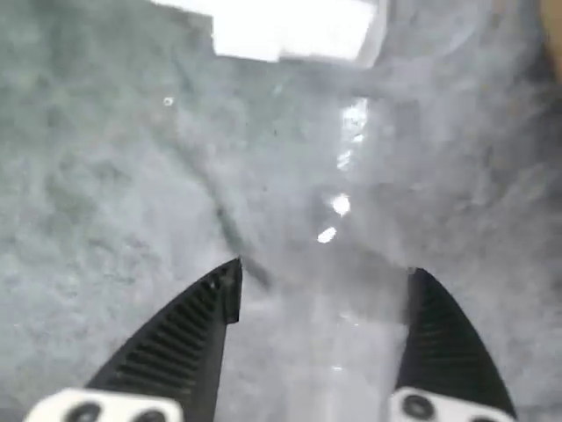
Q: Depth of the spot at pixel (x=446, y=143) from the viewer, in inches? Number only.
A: 5.0
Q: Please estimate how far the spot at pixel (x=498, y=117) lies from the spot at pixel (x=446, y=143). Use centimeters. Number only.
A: 1.7
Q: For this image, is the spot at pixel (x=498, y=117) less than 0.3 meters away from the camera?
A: yes
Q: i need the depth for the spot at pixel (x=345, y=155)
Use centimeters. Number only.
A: 12.9
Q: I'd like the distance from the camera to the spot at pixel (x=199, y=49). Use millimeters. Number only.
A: 116
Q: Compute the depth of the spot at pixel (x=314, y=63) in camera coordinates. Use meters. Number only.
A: 0.118
